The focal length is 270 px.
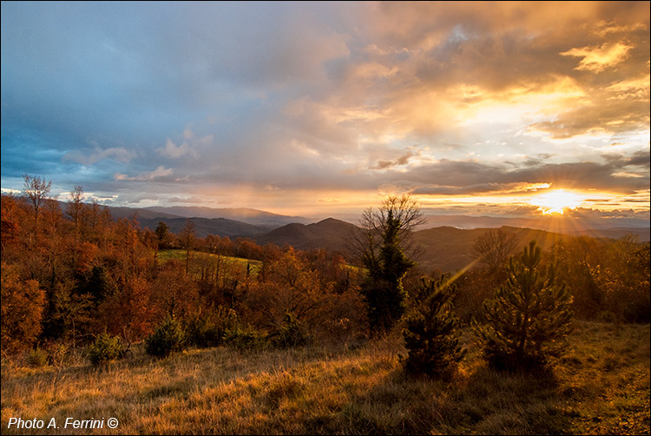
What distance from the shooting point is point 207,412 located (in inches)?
216

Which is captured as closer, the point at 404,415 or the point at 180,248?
the point at 404,415

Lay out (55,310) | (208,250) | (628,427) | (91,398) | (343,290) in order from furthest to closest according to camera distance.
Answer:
(208,250)
(343,290)
(55,310)
(91,398)
(628,427)

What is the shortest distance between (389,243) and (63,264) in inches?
1288

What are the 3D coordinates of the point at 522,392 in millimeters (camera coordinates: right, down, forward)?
(5244, 4621, 7125)

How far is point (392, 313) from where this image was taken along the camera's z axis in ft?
59.9

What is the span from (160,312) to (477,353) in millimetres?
40203

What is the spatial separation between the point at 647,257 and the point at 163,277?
189ft

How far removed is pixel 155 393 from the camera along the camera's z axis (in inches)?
290

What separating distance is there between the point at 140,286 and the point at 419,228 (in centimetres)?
3726

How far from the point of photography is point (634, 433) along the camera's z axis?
5.01 metres

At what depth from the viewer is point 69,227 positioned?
47094mm

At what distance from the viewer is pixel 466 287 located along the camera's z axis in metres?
30.5

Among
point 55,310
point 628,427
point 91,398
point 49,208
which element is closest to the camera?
point 628,427

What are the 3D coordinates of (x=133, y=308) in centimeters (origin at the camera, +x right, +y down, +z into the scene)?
(-2499, 1179, 3488)

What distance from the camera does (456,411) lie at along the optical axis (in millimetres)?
5965

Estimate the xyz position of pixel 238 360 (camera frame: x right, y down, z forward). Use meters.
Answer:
(-3.93, 6.43, 12.08)

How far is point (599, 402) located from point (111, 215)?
275ft

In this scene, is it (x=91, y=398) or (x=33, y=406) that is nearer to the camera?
(x=33, y=406)

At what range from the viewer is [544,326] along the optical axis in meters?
8.16

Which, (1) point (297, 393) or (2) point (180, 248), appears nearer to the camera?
(1) point (297, 393)

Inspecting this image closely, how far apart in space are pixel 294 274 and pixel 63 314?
3036cm

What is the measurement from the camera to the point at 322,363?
1013 centimetres
